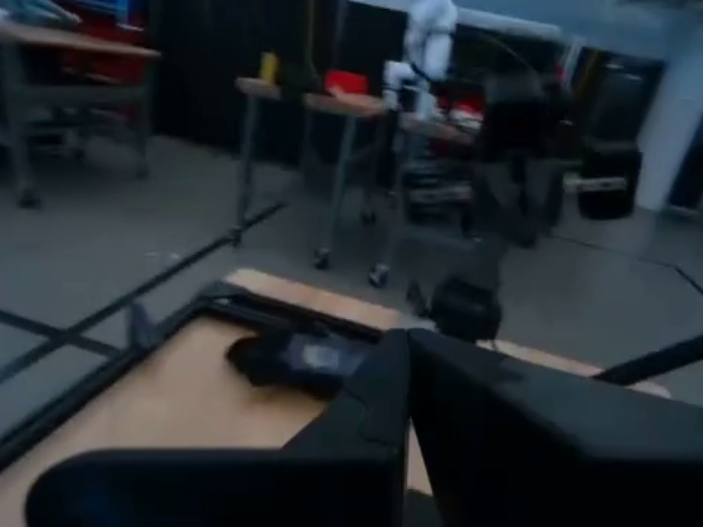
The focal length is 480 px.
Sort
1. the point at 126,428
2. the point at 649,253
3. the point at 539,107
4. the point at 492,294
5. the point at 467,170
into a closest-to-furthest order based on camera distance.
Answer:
1. the point at 539,107
2. the point at 467,170
3. the point at 126,428
4. the point at 492,294
5. the point at 649,253

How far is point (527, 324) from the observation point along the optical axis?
2554 millimetres

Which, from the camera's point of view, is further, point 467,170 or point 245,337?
point 245,337

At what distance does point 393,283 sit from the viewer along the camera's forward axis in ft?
8.91

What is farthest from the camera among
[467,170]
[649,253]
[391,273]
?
[649,253]

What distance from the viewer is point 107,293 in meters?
2.15

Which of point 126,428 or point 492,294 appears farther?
point 492,294

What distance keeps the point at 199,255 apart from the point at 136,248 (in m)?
0.33

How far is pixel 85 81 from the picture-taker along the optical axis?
3.50 m

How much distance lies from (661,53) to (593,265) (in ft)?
8.05

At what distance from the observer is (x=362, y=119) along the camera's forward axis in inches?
128.60

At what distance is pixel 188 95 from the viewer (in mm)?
4548

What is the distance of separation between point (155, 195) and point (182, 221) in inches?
19.70

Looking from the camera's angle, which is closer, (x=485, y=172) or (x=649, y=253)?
(x=485, y=172)

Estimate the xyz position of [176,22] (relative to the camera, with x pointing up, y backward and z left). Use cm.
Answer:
(216.8, -432.0, 157.2)

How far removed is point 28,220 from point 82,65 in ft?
5.20

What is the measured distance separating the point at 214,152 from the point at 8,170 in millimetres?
1786

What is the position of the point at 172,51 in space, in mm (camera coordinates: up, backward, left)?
(1947, -4423, 1648)

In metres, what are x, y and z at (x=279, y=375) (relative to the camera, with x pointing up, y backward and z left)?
(-0.141, -0.597, 0.090)

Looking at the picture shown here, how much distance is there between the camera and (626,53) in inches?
177.28

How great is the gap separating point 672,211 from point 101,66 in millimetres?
5743

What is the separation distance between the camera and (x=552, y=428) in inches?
1.89

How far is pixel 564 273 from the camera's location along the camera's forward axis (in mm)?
3397
